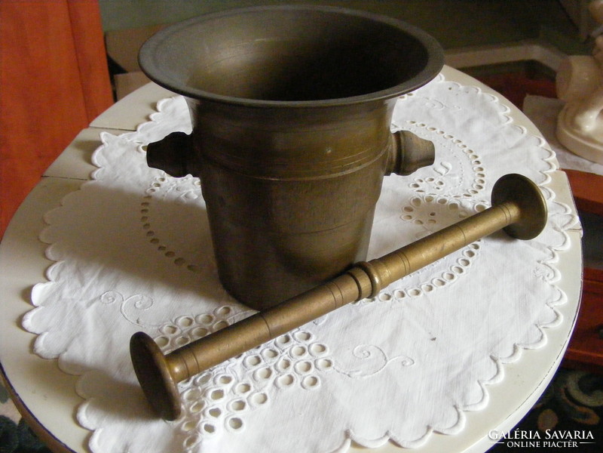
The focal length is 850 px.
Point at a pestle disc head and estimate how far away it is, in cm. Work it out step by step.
Location: (154, 376)
Endpoints: (136, 333), (173, 419)
Apparent size = sqrt((173 - 136)**2 + (419 - 333)**2) = 94 px
Actual size ~ 4.3 cm
Depth = focal length * actual size / apparent size = 850 * 4.3 / 94 = 38.9 cm
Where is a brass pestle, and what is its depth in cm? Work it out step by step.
Location: (332, 294)
Endpoints: (142, 382), (543, 198)
Apparent size = sqrt((543 - 142)**2 + (382 - 198)**2) = 441 px
Actual size ~ 22.3 cm
Depth = focal length * actual size / apparent size = 850 * 22.3 / 441 = 43.0 cm
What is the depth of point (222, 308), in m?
0.462
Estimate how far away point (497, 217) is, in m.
0.487
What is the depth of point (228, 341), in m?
0.402
